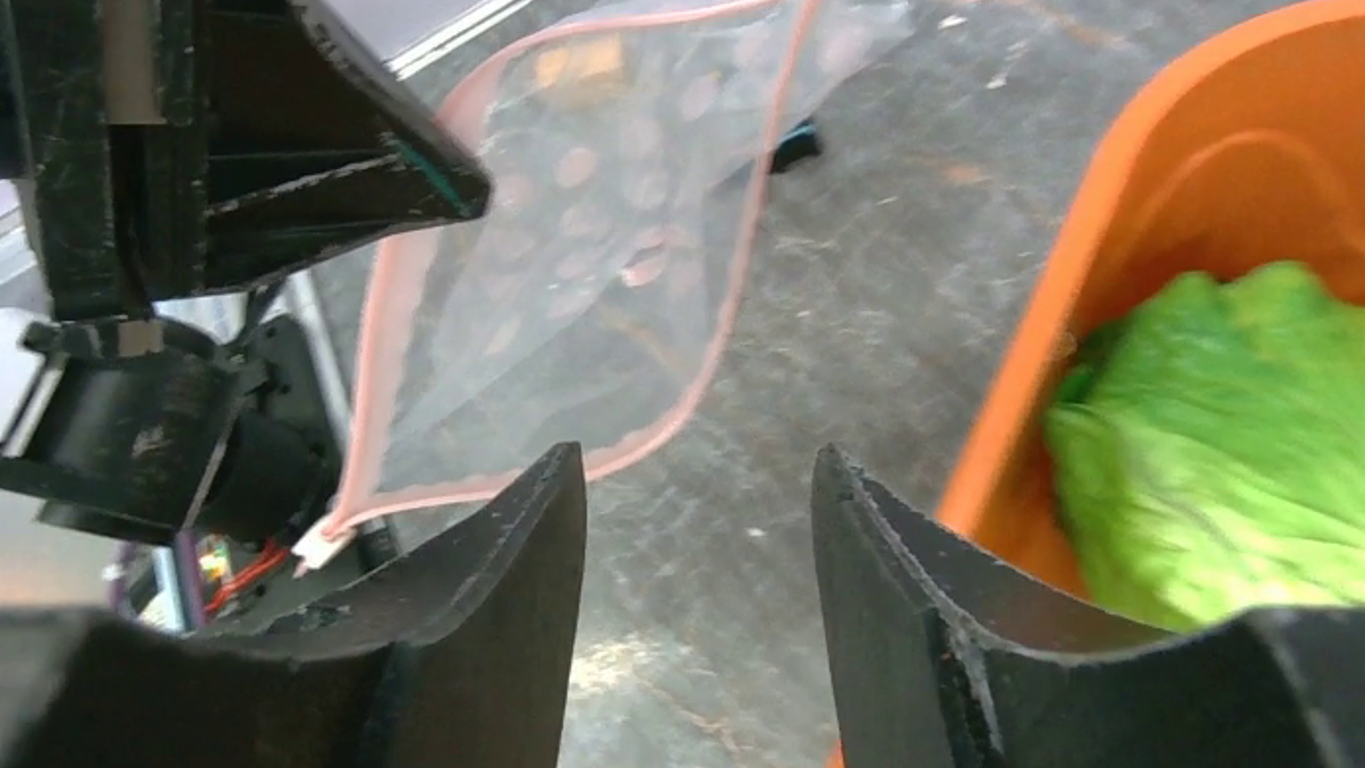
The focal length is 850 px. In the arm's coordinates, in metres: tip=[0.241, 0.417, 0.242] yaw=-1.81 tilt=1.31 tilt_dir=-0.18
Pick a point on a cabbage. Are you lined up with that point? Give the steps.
Cabbage: pixel (1295, 440)
Spot straight below the gripper: (830, 622)
Offset right in the image: about 0.132 m
Offset up in the image: about 0.024 m
Image right, in the arm's axes = (cos(yaw), sin(yaw)) = (cos(-1.81), sin(-1.81)) = (-0.237, -0.972)
Image up, in the arm's axes = (-sin(yaw), cos(yaw)) = (0.972, -0.237)
Move = offset right * image right + offset up * image up = 0.132 * (-0.237, -0.972) + 0.024 * (0.972, -0.237) = (-0.008, -0.134) m
Target = tip + move = (0.241, 0.417) + (-0.008, -0.134) = (0.233, 0.283) m
Length of the move = sqrt((-0.008)^2 + (-0.134)^2) = 0.134 m
Lined up (within 0.02 m)? 0.134 >= 0.02, so no
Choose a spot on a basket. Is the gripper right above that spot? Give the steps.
Basket: pixel (1029, 381)
Spot straight below the gripper: (830, 622)
Offset right in the image: about 0.066 m
Offset up in the image: about 0.033 m
Image right, in the arm's axes = (cos(yaw), sin(yaw)) = (cos(-1.81), sin(-1.81)) = (-0.237, -0.972)
Image up, in the arm's axes = (-sin(yaw), cos(yaw)) = (0.972, -0.237)
Move = offset right * image right + offset up * image up = 0.066 * (-0.237, -0.972) + 0.033 * (0.972, -0.237) = (0.016, -0.072) m
Target = tip + move = (0.241, 0.417) + (0.016, -0.072) = (0.257, 0.345) m
Length of the move = sqrt(0.016^2 + (-0.072)^2) = 0.074 m
Lined up (within 0.02 m)? 0.074 >= 0.02, so no
